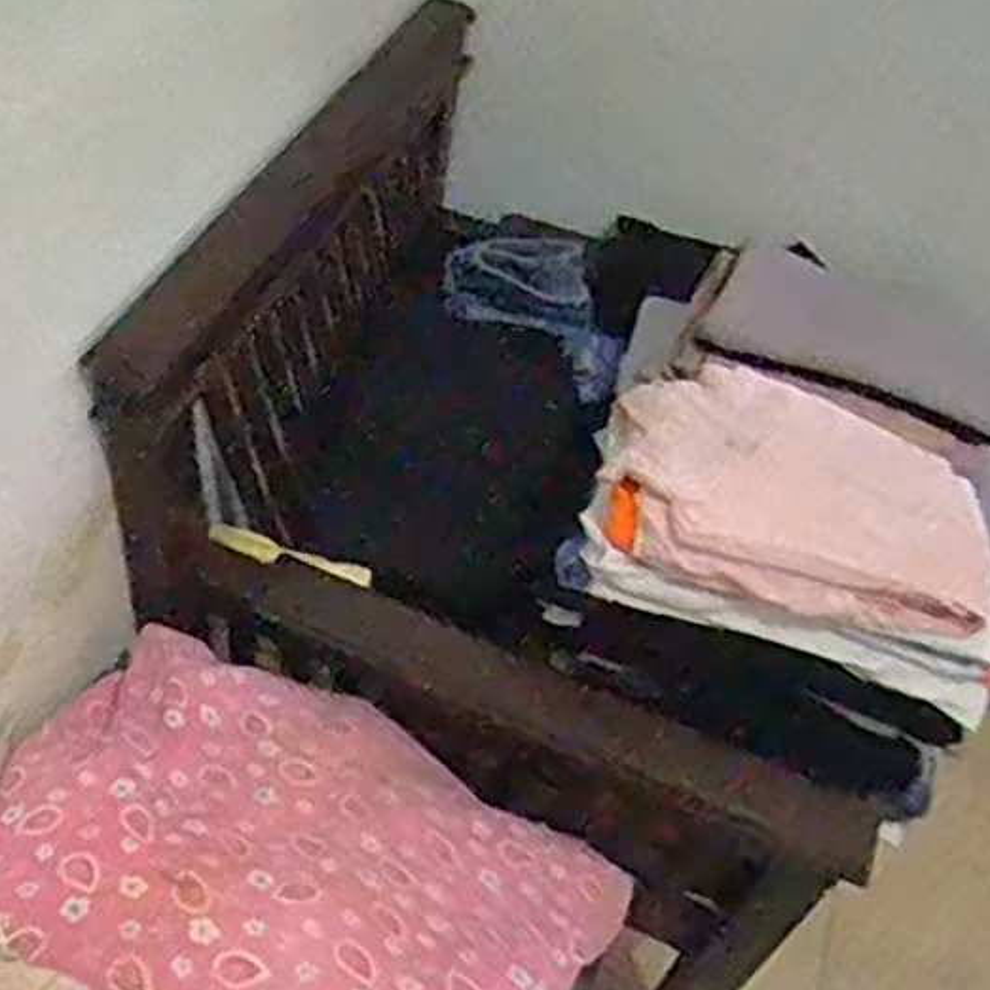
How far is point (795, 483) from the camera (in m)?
0.876
